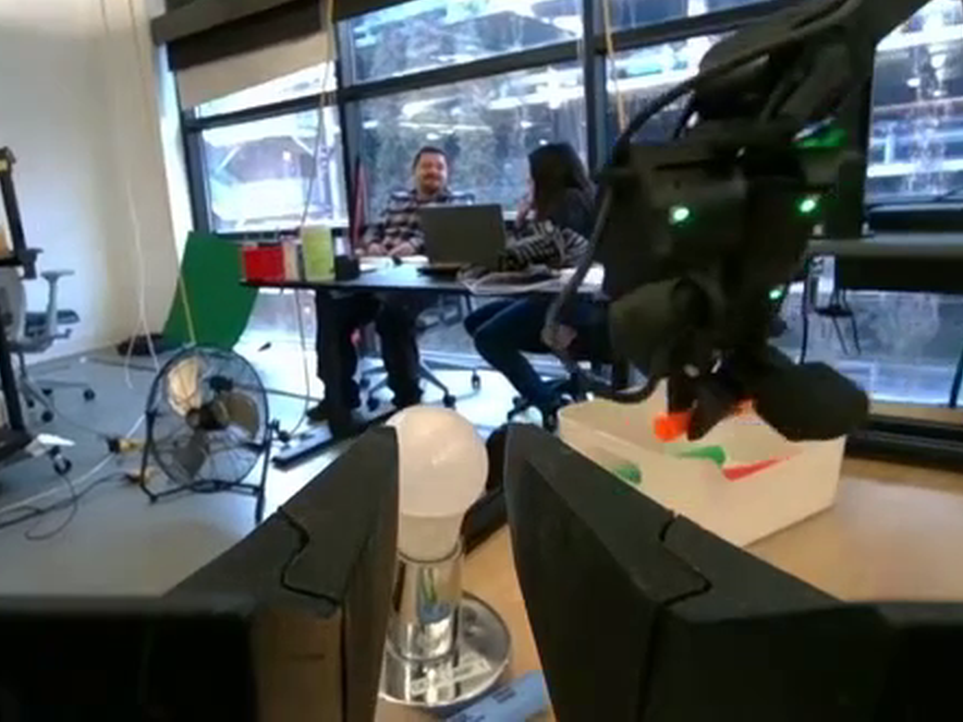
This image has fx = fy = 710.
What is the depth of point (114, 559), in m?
2.29
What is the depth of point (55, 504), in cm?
274.9
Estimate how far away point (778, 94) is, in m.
0.38
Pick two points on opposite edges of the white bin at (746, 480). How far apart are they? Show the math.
Actual span ≈ 20.6 cm
Opposite edges: (561, 425), (831, 503)
Apparent span = √((831 - 561)² + (503 - 425)²) = 281 px
